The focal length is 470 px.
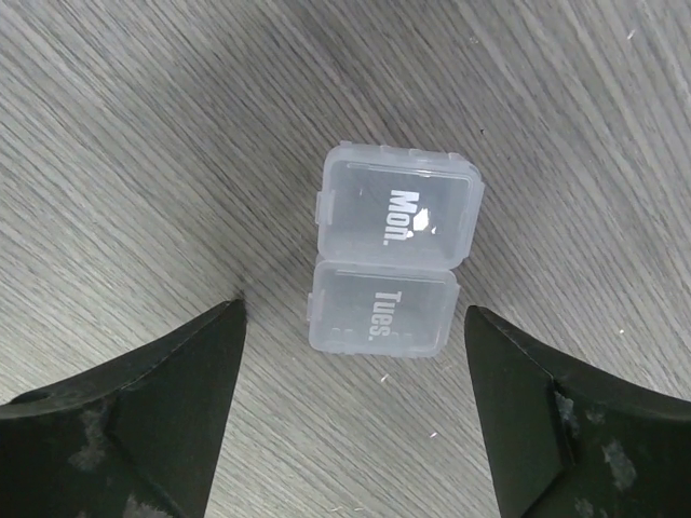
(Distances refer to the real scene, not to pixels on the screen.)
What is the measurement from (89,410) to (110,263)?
8.7 centimetres

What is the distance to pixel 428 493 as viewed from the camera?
193mm

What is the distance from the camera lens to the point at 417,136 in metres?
0.131

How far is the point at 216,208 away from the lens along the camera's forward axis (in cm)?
13.8

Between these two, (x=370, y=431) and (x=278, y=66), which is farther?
(x=370, y=431)

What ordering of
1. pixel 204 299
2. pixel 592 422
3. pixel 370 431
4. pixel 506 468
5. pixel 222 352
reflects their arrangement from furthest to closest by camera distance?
pixel 370 431
pixel 204 299
pixel 222 352
pixel 506 468
pixel 592 422

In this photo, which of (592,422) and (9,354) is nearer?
(592,422)

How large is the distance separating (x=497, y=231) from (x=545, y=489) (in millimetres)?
80

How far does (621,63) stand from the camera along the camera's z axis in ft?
0.406

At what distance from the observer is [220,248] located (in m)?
0.144

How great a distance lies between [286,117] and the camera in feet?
0.419

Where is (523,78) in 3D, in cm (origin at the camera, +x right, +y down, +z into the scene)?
(4.8, -4.9, 12.5)

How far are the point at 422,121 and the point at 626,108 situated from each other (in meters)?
0.058

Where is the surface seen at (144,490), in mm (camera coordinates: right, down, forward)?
(-36, 42, 85)

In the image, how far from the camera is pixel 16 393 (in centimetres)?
16.5

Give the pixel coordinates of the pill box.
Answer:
(390, 264)

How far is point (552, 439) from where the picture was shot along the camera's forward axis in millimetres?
79

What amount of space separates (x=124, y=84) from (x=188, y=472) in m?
0.098
